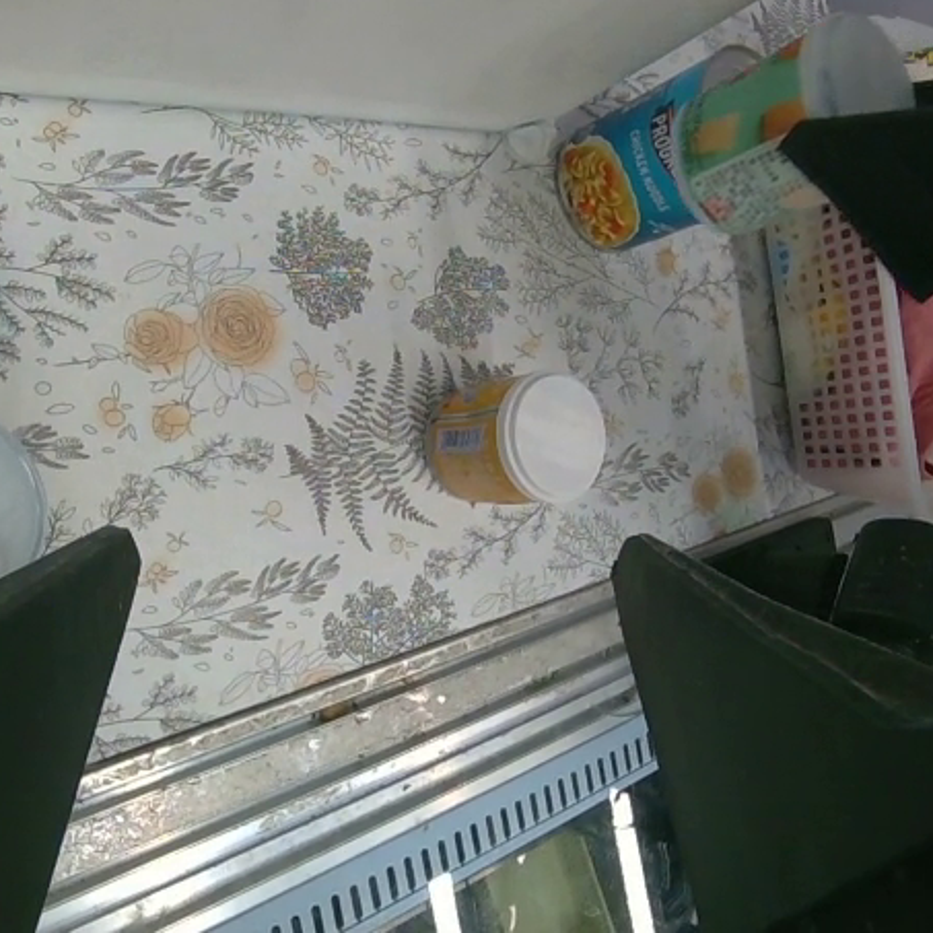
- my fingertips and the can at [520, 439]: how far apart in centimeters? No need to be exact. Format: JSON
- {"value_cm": 24}
